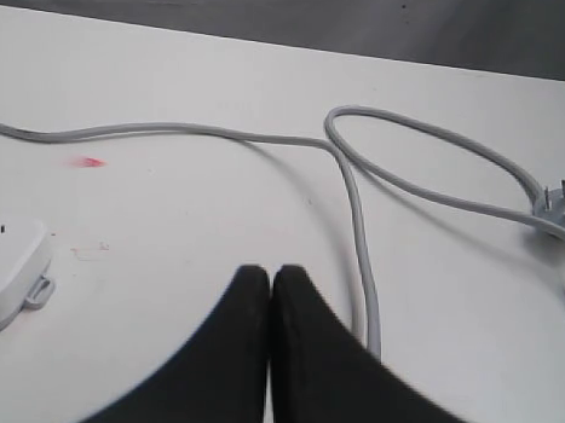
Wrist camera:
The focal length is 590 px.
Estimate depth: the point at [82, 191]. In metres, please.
Approximately 0.432 m.

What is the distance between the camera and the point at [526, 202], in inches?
Around 18.8 in.

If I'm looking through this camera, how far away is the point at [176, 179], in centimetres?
Roughly 45.4 cm from the viewpoint.

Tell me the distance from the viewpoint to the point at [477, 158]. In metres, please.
Somewhere near 0.521 m.

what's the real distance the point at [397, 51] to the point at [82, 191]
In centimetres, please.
The distance is about 96.0 cm.

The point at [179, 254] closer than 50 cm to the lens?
Yes

